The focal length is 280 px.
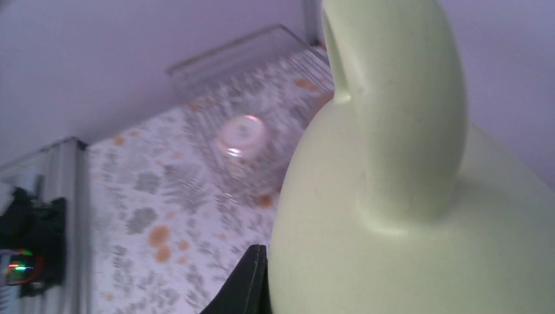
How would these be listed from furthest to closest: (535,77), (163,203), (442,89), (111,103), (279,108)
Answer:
1. (111,103)
2. (279,108)
3. (163,203)
4. (535,77)
5. (442,89)

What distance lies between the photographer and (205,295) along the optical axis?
0.433 m

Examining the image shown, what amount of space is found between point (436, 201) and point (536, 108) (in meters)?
0.465

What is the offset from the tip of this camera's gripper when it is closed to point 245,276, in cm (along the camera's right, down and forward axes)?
(-1.0, -0.5, -2.6)

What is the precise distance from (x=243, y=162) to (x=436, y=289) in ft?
1.247

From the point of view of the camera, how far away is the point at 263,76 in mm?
766

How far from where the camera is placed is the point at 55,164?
2.235 ft

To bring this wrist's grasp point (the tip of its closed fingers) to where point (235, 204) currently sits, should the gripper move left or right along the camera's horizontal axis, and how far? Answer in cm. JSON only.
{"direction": "left", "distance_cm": 8.3}

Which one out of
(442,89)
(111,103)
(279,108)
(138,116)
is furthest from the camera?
(138,116)

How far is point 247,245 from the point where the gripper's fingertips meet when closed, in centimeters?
39.8

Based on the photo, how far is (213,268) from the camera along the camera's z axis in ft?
1.504

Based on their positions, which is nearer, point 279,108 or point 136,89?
point 279,108

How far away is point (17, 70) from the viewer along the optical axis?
0.592 metres

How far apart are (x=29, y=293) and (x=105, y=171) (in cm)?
26.3

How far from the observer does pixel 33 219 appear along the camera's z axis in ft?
1.636

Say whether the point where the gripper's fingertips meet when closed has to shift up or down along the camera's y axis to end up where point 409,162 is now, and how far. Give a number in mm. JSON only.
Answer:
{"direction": "up", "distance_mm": 33}

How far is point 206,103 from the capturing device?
28.99 inches

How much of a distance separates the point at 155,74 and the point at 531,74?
755 millimetres

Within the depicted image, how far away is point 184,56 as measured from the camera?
728 millimetres

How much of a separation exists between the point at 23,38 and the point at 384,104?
77.2cm

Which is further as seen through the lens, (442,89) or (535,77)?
(535,77)

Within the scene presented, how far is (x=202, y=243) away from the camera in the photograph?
0.489 meters

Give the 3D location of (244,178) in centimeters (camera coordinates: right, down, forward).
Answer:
(-5.6, 3.0, 45.9)

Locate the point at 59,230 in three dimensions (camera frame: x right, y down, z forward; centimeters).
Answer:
(-42.4, 13.7, 53.8)

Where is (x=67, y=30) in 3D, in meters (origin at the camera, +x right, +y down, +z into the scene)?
(-0.443, -0.270, 0.582)

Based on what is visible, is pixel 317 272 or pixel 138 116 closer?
pixel 317 272

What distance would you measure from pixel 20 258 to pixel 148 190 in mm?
233
